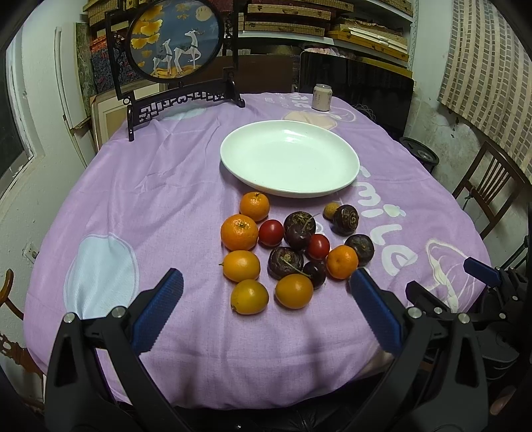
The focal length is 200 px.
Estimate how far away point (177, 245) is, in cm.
24.1
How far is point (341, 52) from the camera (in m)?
1.088
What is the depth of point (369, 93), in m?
1.157
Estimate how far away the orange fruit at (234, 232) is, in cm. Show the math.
Real size ≈ 4.4 cm
Edge pixels: (220, 232), (258, 232)
Size in the image = 258 − 220 = 38 px
Depth = focal length × real size / size in the image = 200 × 4.4 / 38 = 23.2 cm
